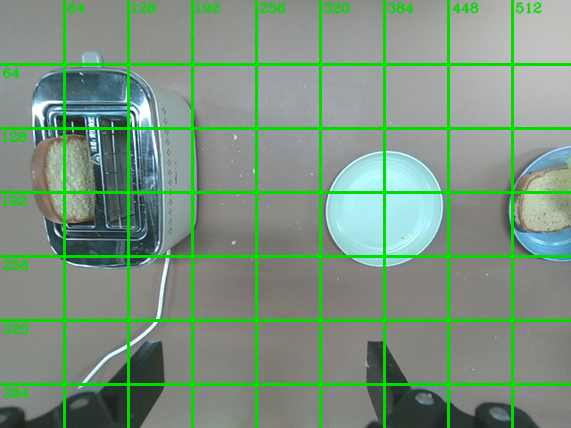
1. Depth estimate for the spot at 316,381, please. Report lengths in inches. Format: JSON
{"estimate_in": 26.2}
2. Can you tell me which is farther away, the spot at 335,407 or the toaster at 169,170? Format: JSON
{"estimate": "spot at 335,407"}
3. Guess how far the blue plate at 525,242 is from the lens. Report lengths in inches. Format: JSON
{"estimate_in": 23.3}
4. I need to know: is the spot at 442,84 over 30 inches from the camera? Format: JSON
{"estimate": false}
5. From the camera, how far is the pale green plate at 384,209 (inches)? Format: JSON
{"estimate_in": 23.4}
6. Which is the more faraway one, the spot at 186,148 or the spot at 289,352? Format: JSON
{"estimate": "spot at 289,352"}
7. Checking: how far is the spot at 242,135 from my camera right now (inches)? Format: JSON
{"estimate_in": 23.1}
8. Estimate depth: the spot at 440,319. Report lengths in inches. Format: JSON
{"estimate_in": 25.1}
